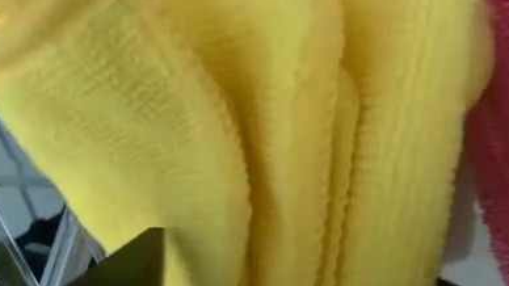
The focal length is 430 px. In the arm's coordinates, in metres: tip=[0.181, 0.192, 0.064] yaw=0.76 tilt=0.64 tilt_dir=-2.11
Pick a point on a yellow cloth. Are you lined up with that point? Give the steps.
Yellow cloth: at (293, 168)
Where the gripper would land if lowered vertically: (253, 242)
Offset right in the picture ≈ 0.011 m
Offset up in the picture ≈ 0.029 m
Picture right, in the arm's axes = (cos(yaw), sin(yaw)) = (cos(0.76), sin(0.76)) = (0.725, 0.689)
Picture up, in the arm's axes = (-sin(yaw), cos(yaw)) = (-0.689, 0.725)
Move = offset right * picture right + offset up * picture up = 0.011 * (0.725, 0.689) + 0.029 * (-0.689, 0.725) = (-0.012, 0.029) m
New position = tip + move = (0.181, 0.192) + (-0.012, 0.029) = (0.169, 0.221) m
Length of the move = sqrt((-0.012)^2 + 0.029^2) = 0.031 m
Lined up (within 0.02 m)? 0.031 >= 0.02, so no
